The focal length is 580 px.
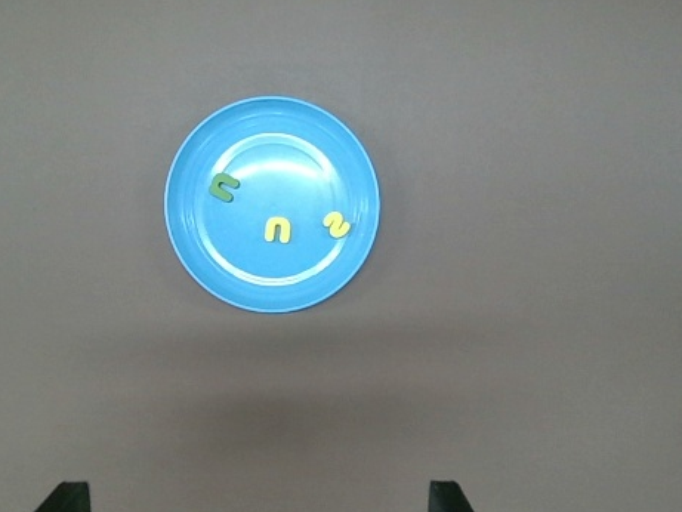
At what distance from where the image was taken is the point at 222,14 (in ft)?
1.745

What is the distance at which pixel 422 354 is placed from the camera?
0.570 meters

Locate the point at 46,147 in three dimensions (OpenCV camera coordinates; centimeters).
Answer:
(-28.2, -10.4, 53.0)

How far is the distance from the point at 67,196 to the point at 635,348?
22.66 inches

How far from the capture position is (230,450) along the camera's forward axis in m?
0.565

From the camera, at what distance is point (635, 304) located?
0.580m

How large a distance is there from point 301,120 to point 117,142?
6.93 inches

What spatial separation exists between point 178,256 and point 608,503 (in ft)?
1.647

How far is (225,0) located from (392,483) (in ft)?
1.627

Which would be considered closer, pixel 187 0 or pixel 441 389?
pixel 187 0

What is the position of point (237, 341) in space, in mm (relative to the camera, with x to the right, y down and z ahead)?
(-103, 84, 557)

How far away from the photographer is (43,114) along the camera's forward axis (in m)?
0.528

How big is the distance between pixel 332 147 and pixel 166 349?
0.834ft

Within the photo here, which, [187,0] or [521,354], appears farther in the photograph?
[521,354]

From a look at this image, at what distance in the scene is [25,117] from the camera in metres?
0.527

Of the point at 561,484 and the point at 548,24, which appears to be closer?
the point at 548,24

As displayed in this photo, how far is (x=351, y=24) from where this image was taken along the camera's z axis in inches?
21.27

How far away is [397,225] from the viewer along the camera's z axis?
55.8 centimetres

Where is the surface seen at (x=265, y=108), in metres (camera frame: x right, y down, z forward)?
(-0.070, -0.135, 0.528)

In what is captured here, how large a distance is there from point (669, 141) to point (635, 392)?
246 mm

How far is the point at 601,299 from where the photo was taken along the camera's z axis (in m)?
0.577
